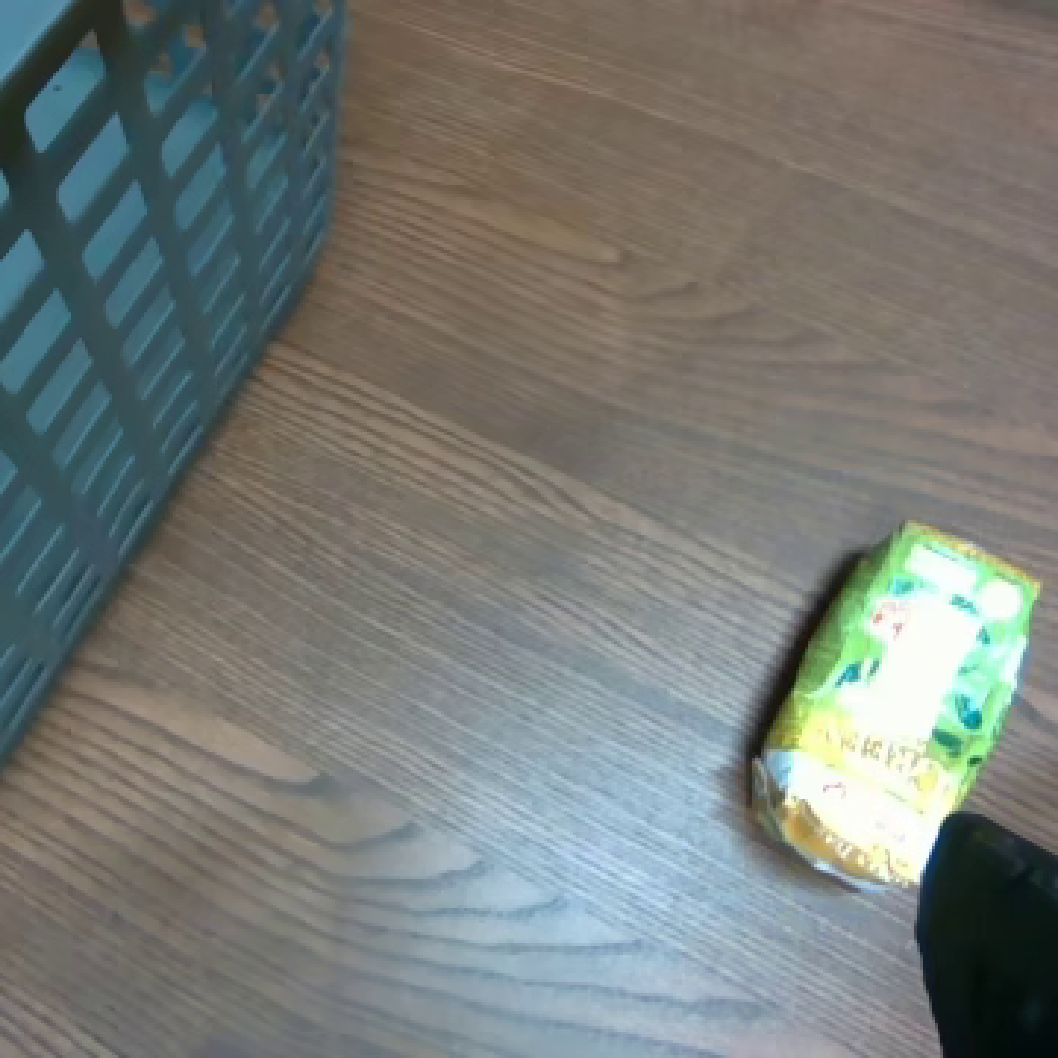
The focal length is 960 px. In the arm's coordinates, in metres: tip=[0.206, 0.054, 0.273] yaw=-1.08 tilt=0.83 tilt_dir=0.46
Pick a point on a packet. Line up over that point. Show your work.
Packet: pixel (886, 730)
Where the gripper would land: (377, 896)
Gap right in the picture ≈ 0.185 m
Gap up in the picture ≈ 0.057 m
Picture right, in the arm's axes = (cos(yaw), sin(yaw)) = (cos(-1.08), sin(-1.08)) = (0.471, -0.882)
Picture up, in the arm's axes = (-sin(yaw), cos(yaw)) = (0.882, 0.471)
Move = gap right × picture right + gap up × picture up = 0.185 × (0.471, -0.882) + 0.057 × (0.882, 0.471) = (0.137, -0.136) m
New position = tip + move = (0.206, 0.054) + (0.137, -0.136) = (0.343, -0.082) m
Length of the move = √(0.137² + (-0.136)²) = 0.193 m
Lined up before the move (within 0.02 m)? 0.193 ≥ 0.02, so no
